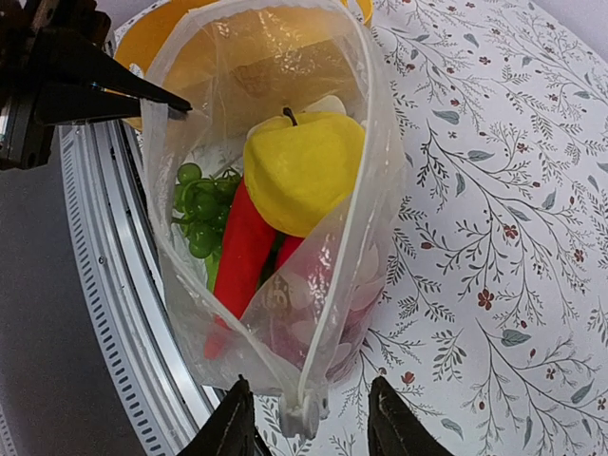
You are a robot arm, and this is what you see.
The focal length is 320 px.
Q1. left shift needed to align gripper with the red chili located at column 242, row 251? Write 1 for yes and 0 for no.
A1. 1

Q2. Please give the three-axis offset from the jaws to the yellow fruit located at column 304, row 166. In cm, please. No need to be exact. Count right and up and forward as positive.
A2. (0, 5, 9)

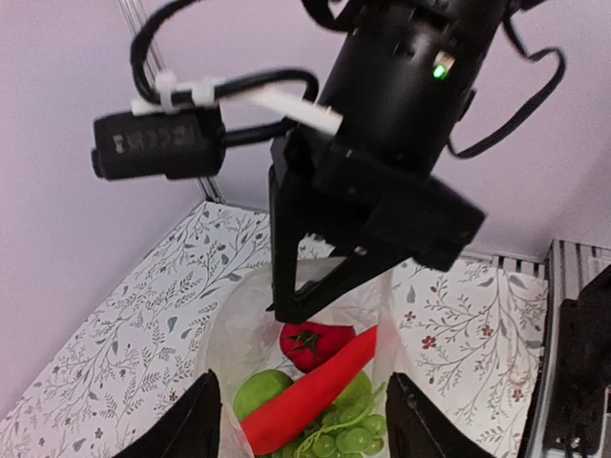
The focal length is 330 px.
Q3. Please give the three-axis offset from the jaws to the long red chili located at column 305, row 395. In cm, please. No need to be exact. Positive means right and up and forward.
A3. (0, -15, 10)

